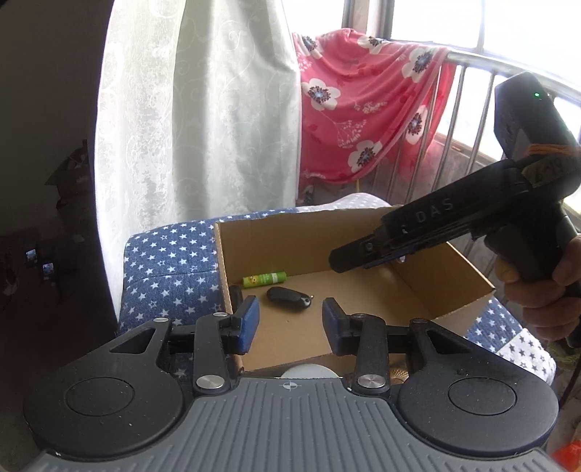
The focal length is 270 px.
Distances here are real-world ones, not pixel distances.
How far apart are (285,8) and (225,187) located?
0.808 meters

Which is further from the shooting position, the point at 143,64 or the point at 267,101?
the point at 267,101

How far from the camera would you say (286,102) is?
1023 mm

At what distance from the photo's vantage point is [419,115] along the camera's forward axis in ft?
3.666

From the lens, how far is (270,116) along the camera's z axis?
3.370 ft

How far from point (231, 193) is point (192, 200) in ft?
0.682

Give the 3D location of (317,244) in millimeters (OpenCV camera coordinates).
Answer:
(39, 7, 403)

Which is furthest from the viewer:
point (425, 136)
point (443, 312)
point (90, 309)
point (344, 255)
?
point (425, 136)

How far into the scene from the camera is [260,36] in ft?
2.699

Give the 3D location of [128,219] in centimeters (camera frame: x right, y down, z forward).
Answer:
(-31.9, -4.0, 46.5)

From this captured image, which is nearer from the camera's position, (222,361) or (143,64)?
(222,361)

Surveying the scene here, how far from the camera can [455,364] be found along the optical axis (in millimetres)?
62

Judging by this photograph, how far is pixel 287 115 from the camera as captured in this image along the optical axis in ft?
3.472

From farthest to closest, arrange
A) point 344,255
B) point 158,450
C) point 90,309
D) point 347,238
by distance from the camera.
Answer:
point 90,309 > point 347,238 > point 344,255 > point 158,450

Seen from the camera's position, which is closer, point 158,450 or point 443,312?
point 158,450

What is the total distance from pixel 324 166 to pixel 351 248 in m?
1.338

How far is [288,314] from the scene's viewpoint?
355 mm

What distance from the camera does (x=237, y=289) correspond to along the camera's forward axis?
1.185 feet

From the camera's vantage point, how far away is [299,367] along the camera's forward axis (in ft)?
0.604

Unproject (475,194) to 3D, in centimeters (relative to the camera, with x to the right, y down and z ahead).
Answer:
(8.6, -2.1, 10.4)

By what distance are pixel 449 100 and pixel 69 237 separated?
79.95 inches

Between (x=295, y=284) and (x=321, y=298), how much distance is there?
0.046 metres

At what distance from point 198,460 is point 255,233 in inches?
12.99
